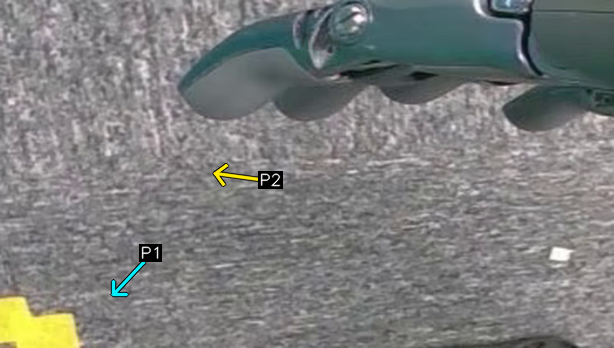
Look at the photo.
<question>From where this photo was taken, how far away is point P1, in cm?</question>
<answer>27.8 cm</answer>
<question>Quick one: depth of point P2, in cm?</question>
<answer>27.1 cm</answer>
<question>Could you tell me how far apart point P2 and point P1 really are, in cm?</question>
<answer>6.0 cm</answer>
